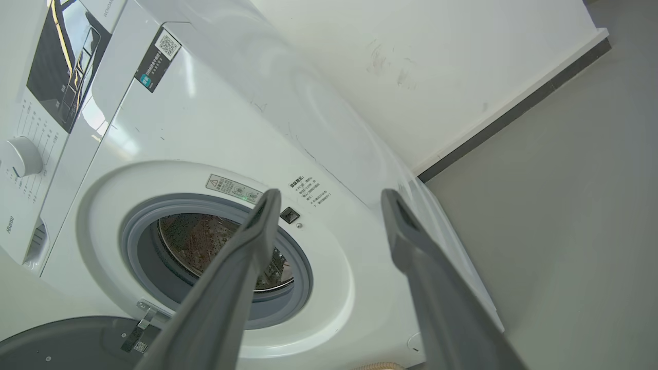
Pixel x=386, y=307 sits 441 mm from the camera.
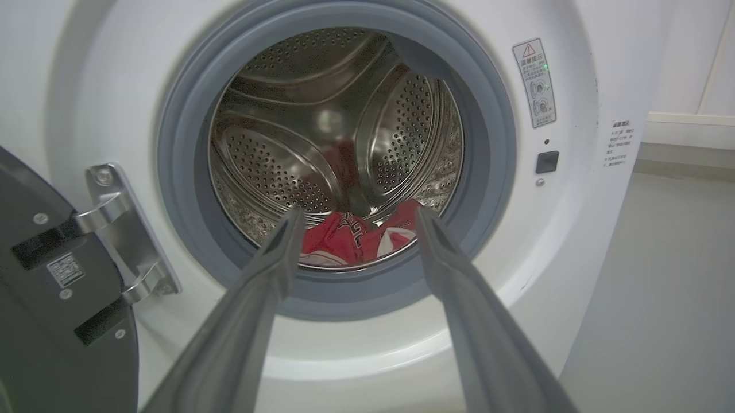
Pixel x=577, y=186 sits 299 mm from the camera.
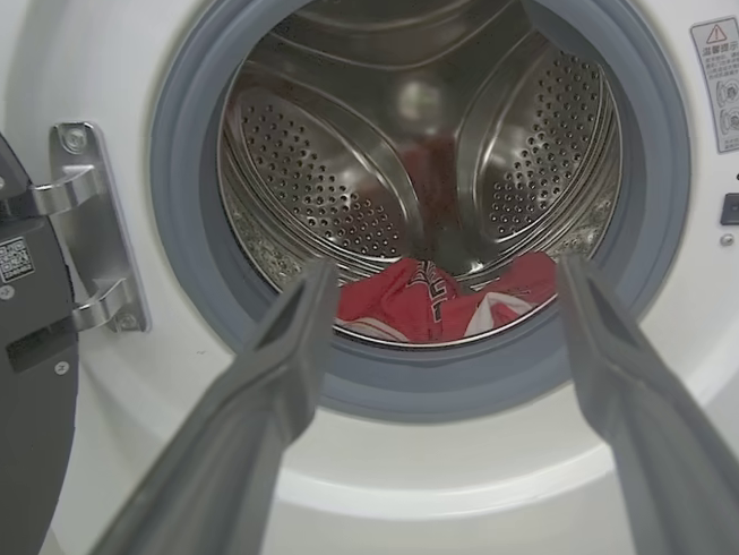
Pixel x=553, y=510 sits 447 mm from the camera.
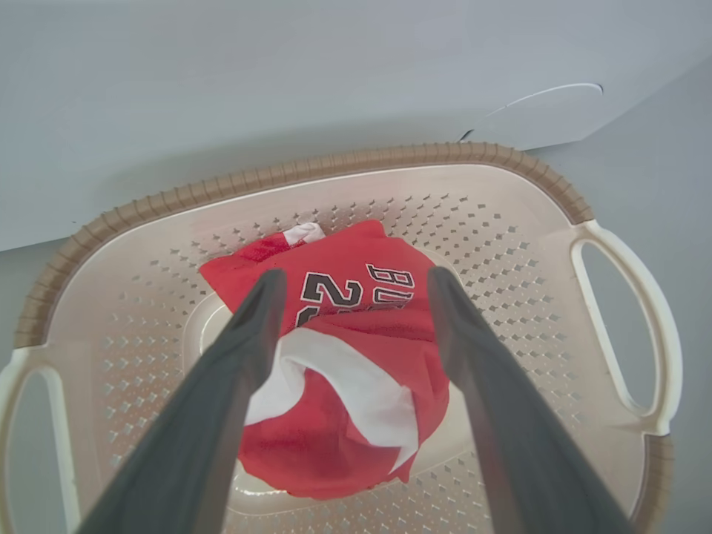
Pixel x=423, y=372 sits 199 mm from the camera.
